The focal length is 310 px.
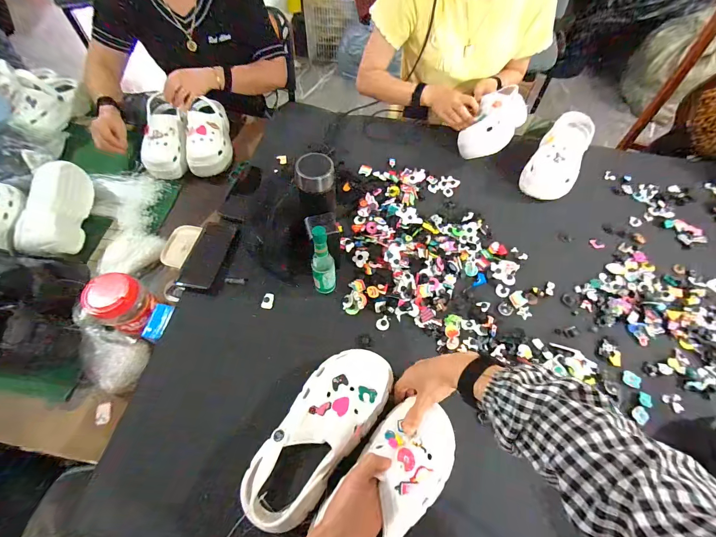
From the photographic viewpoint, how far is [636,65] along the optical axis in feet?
5.77

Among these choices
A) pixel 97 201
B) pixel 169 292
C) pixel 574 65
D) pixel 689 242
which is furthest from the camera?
pixel 574 65

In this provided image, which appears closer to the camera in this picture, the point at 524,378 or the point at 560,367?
the point at 524,378

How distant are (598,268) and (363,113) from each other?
0.71 metres

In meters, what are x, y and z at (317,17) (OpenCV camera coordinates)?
(-0.259, -1.599, 1.981)

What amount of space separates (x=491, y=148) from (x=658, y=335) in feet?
1.63

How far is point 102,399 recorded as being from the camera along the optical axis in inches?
22.35

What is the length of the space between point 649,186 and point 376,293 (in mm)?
749

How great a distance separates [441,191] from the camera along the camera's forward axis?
29.56 inches

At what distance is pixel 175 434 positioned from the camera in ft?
2.74

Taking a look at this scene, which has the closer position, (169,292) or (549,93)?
(169,292)

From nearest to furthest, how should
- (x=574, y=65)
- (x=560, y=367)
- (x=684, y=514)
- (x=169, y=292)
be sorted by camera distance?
(x=684, y=514) → (x=560, y=367) → (x=169, y=292) → (x=574, y=65)

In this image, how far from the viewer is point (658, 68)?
183.1cm

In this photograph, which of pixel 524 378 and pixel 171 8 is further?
pixel 171 8

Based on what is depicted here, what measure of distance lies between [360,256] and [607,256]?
0.54m

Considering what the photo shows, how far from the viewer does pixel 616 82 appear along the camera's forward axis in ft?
5.89

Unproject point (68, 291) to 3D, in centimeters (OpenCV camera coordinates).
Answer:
(-69.9, 5.5, 75.1)

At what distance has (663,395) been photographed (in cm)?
53.4

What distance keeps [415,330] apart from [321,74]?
2.04m

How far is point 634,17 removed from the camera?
166.1cm

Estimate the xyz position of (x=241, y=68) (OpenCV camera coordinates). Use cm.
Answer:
(-33.7, -58.1, 90.3)

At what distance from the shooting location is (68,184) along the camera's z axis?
0.72 meters

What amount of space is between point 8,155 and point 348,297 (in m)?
0.88
